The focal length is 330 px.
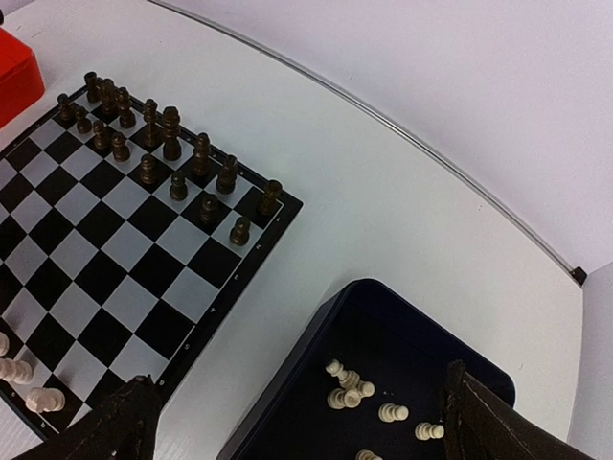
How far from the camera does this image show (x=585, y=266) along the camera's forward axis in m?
0.426

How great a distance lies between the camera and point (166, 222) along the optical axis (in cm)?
24.9

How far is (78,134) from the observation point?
0.856 ft

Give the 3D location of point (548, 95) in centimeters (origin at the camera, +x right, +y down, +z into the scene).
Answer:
(30.7, -16.7, 30.3)

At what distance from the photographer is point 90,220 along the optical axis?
0.230 metres

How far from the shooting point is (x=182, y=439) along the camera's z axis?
19.1cm

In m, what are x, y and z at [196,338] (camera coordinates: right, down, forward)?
(-0.072, 0.076, 0.216)

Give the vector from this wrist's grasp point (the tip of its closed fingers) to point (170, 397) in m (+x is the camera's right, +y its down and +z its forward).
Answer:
(-0.086, 0.060, 0.098)

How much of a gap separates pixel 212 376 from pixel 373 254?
0.182 m

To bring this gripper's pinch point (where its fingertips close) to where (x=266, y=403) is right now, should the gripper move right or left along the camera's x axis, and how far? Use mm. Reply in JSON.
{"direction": "left", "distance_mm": 19}

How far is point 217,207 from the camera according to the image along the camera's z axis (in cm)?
26.3

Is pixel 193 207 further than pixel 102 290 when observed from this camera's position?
Yes

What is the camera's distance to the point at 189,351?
21.0 cm

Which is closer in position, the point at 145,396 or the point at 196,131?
the point at 145,396

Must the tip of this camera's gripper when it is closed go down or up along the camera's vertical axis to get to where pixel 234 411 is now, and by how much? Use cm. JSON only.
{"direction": "down", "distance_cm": 7.9}

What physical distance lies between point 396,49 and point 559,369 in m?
0.475

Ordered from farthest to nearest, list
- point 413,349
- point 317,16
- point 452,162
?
point 452,162, point 317,16, point 413,349

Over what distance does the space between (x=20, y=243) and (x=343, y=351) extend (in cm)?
28.1

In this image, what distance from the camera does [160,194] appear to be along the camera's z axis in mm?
259

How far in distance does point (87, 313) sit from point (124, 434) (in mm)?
163

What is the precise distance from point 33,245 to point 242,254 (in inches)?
6.96

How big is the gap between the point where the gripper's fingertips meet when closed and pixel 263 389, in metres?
0.150

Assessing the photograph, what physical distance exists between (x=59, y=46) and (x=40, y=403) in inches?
17.98

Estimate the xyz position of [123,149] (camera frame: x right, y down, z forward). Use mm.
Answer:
(-155, -71, 256)

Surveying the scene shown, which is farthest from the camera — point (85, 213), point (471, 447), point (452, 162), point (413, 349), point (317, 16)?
point (452, 162)

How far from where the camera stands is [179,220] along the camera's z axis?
253 millimetres

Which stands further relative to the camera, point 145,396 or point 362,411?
point 362,411
